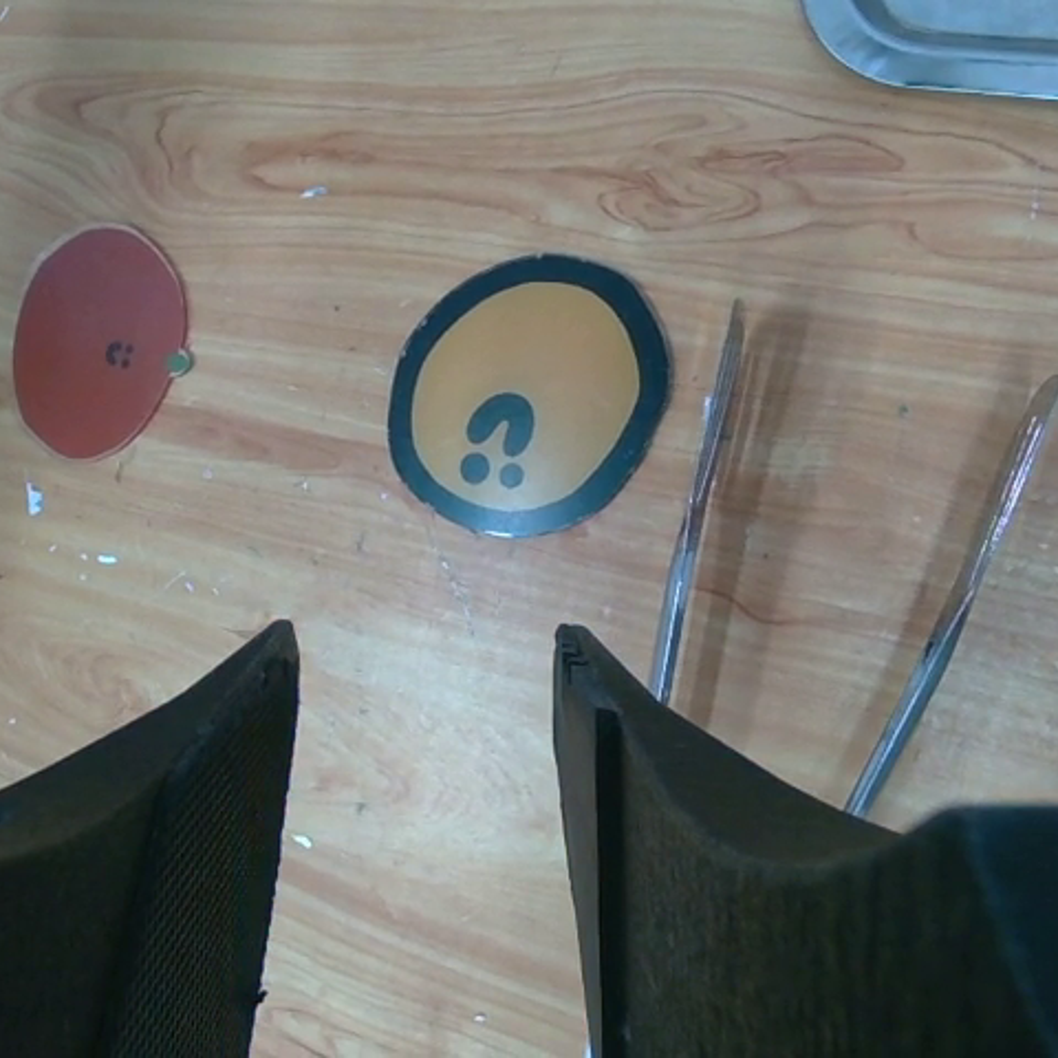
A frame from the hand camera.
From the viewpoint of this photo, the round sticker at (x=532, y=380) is 11 inches away.
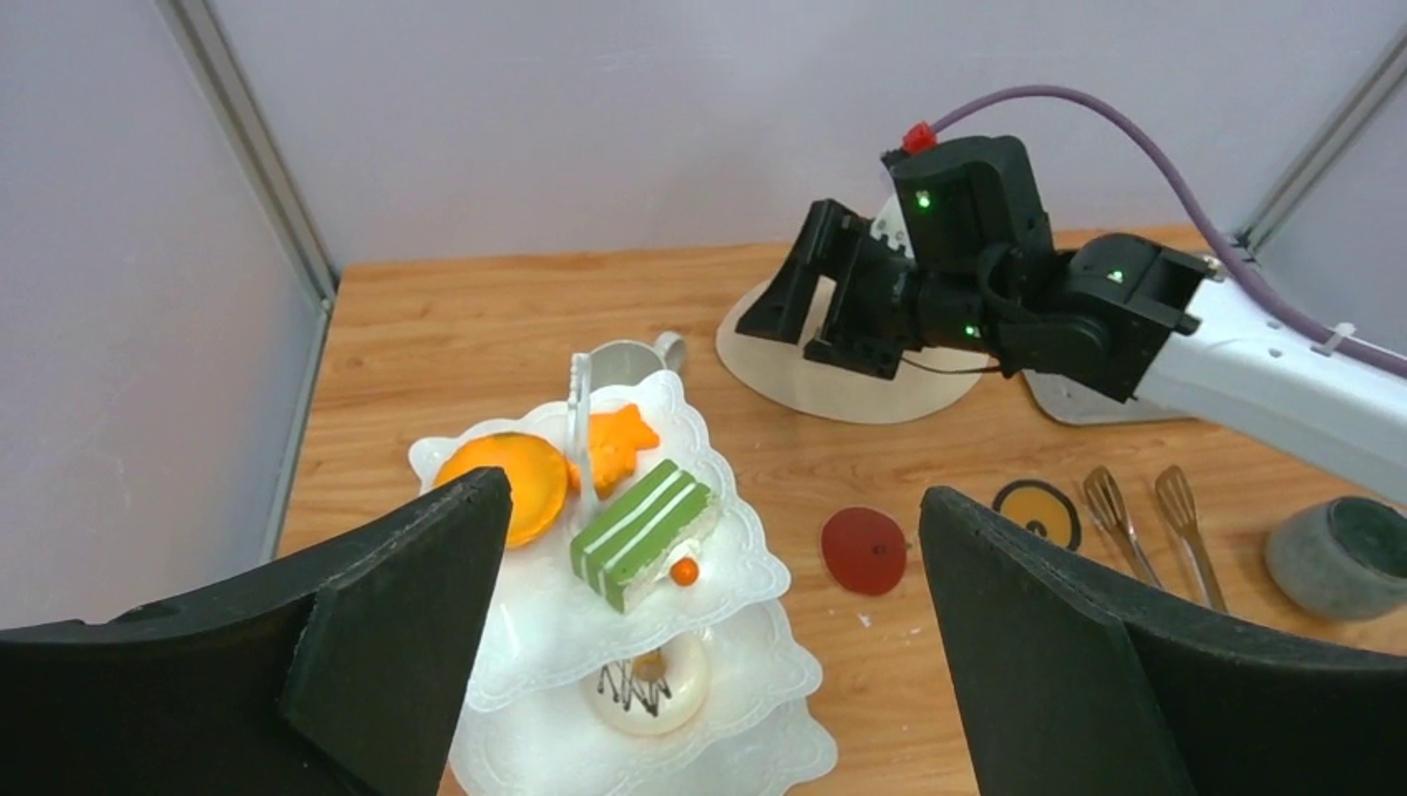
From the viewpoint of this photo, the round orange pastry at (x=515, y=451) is 13 inches away.
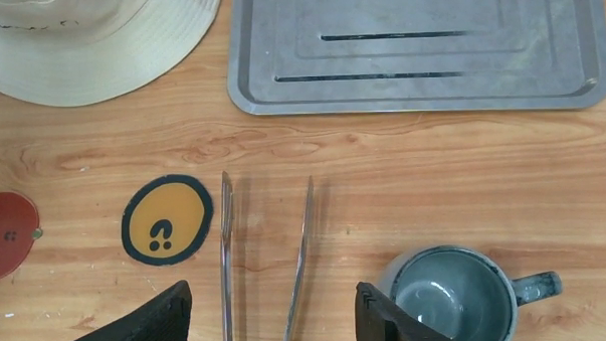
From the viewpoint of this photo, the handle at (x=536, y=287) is 11 inches away.
